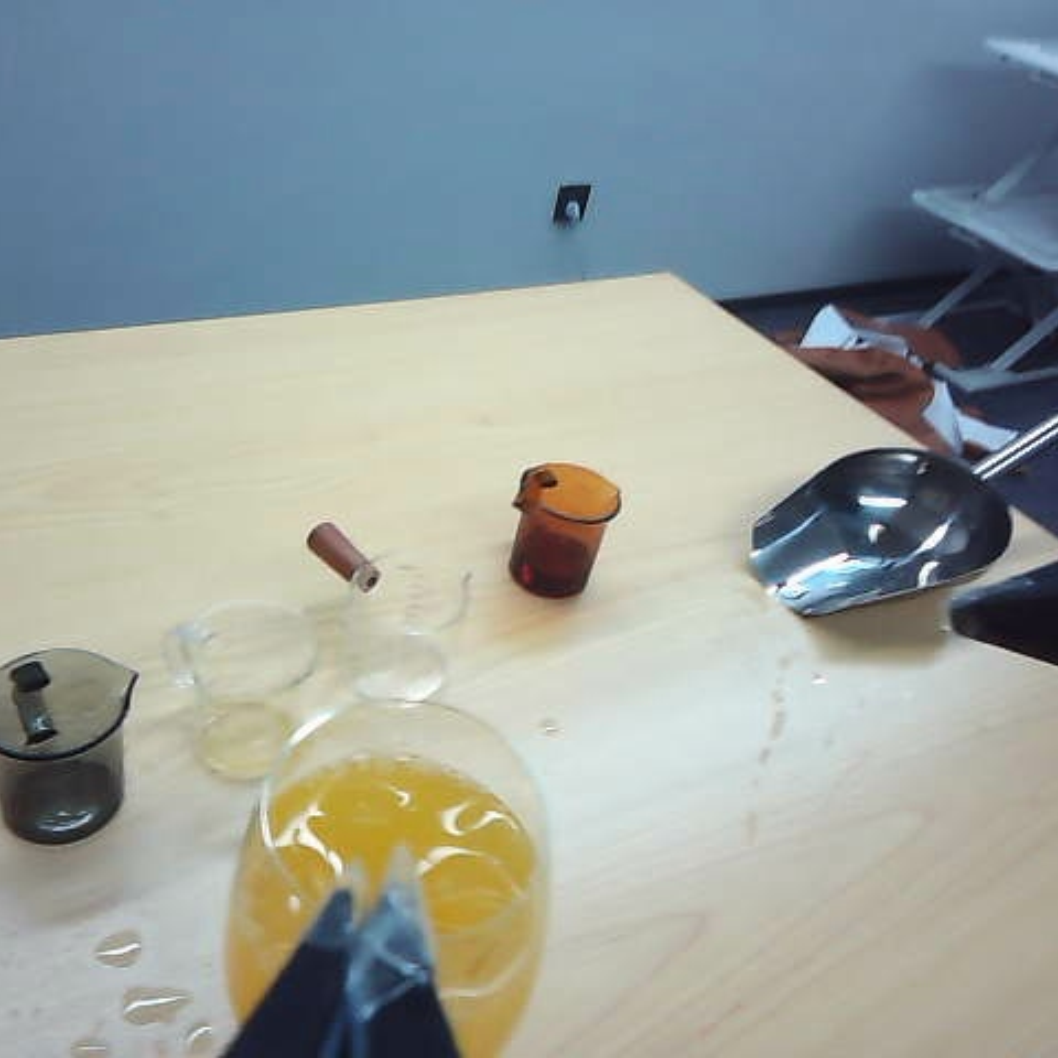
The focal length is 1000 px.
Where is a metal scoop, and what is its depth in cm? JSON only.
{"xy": [882, 527], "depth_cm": 68.5}
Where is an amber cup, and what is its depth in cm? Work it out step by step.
Pixel: (563, 532)
Edge pixels: (527, 589), (583, 465)
Size in pixels = sqrt((583 - 527)^2 + (589 - 465)^2) = 136 px
True size ≈ 8.1 cm
Depth = focal length * true size / size in pixels = 1000 * 8.1 / 136 = 59.6 cm
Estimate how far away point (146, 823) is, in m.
0.435
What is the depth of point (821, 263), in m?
2.985
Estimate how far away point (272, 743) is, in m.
0.476
